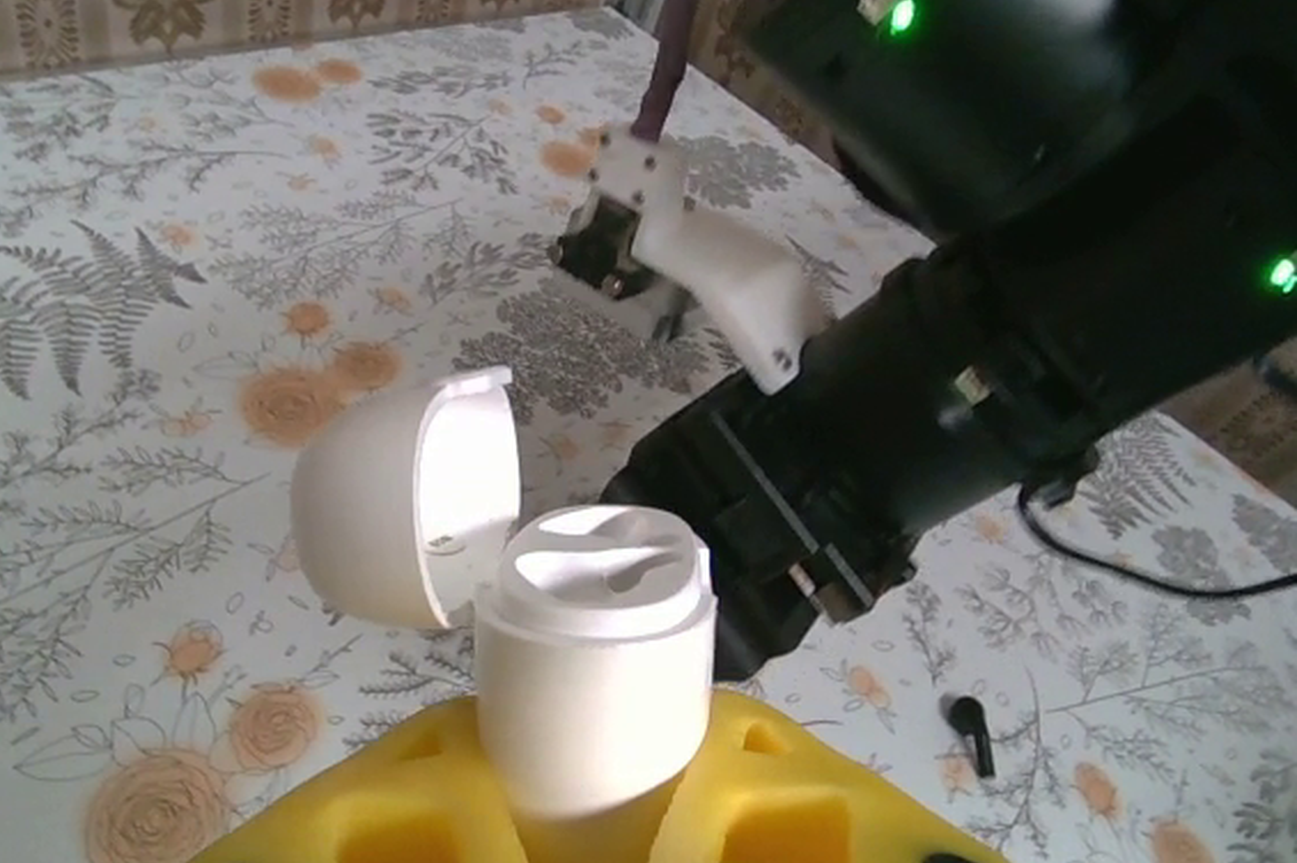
the on-screen vertical direction for getting the lid to the charging case @ (x=597, y=682) is down
To sit at the horizontal centre of the frame, the lid should move right.
